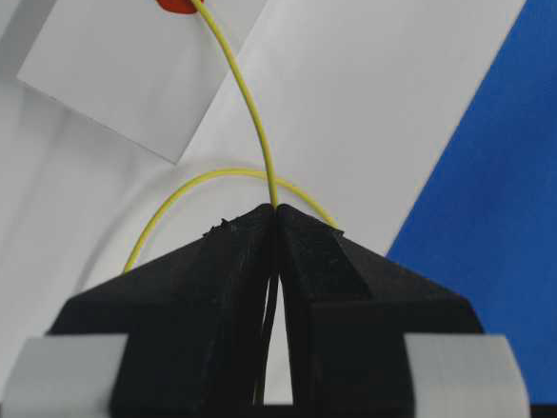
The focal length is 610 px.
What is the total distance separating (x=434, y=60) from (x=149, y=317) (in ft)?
0.614

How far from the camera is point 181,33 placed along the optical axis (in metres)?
0.193

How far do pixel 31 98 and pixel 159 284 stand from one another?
0.134m

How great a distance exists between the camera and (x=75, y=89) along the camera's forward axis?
185 mm

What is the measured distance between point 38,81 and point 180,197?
6.0cm

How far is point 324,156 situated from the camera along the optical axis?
0.223 meters

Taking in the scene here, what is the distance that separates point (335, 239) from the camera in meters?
0.120

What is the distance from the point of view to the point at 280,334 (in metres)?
0.228

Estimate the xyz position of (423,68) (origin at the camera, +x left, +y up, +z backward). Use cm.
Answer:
(-5.5, 5.3, -22.9)

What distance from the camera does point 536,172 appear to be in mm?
251

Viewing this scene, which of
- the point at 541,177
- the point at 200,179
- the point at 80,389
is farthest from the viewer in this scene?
the point at 541,177

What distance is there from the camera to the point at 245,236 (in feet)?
0.387

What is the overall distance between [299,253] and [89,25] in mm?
118

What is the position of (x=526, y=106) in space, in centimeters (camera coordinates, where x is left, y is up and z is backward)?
(-10.0, 4.2, -24.6)

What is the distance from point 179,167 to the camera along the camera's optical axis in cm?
21.0

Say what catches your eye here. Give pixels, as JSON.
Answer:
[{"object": "solder", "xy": [251, 106]}]

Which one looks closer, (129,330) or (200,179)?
(129,330)

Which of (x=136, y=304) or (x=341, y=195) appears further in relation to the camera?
(x=341, y=195)
